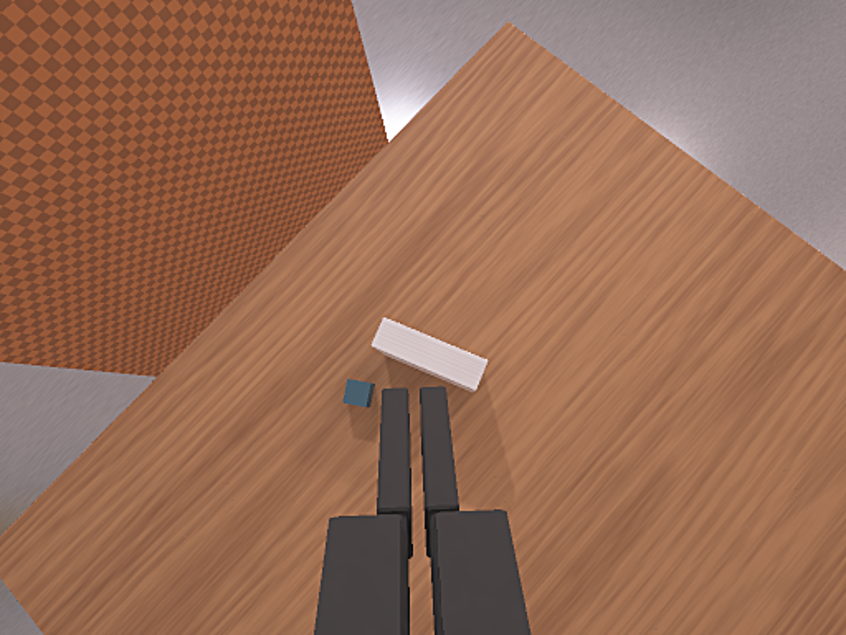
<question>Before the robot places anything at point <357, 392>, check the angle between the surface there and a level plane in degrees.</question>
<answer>roughly 1°</answer>
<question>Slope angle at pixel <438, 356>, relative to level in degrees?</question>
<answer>roughly 0°</answer>
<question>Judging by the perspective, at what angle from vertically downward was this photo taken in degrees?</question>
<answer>roughly 11°</answer>
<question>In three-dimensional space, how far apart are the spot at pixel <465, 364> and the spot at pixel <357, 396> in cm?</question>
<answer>roughly 11.6 cm</answer>
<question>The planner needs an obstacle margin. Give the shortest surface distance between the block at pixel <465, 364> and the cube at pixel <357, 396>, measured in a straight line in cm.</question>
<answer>roughly 3.0 cm</answer>
